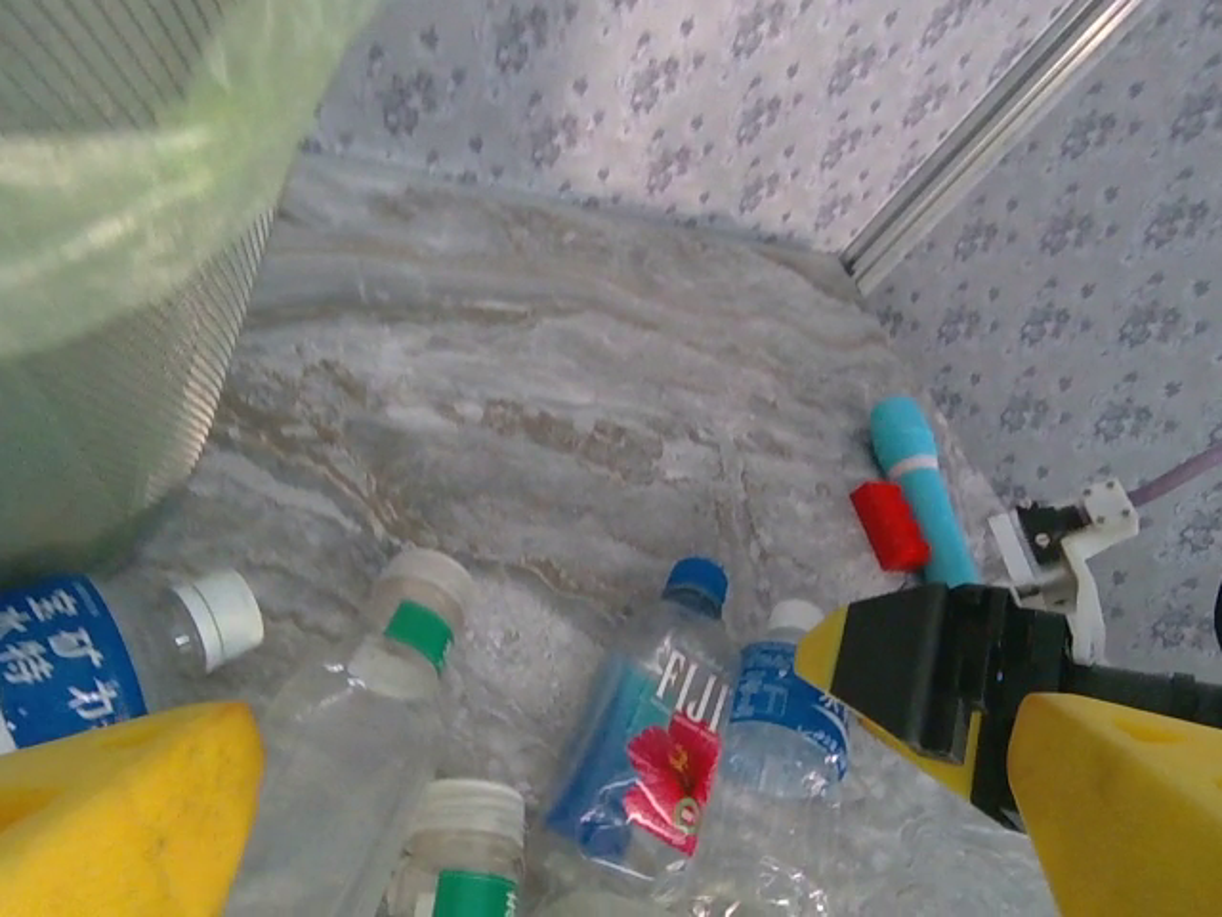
<question>Treated as a south-up map, would the red block near (881, 505) lie to the north of the blue-labelled bottle near (634, 788)?
1: no 2: yes</question>
<answer>1</answer>
<question>Which side of the red block near (881, 505) do I nudge, right or left, so it ends up closer to the middle of the image?
1: left 2: right</question>
<answer>2</answer>
<question>Hit the red block near (881, 505) sideways toward the nearest side edge of the frame. Which way is that, right or left?
1: left 2: right</question>
<answer>2</answer>
<question>Would the red block near (881, 505) need a longer hook than the blue-labelled bottle near (634, 788) to pull it in to the camera?
1: no 2: yes</question>
<answer>2</answer>
<question>In a depth map from this camera where larger values mean farther, would the red block near (881, 505) have a larger value than the blue-labelled bottle near (634, 788)?
1: no 2: yes</question>
<answer>2</answer>
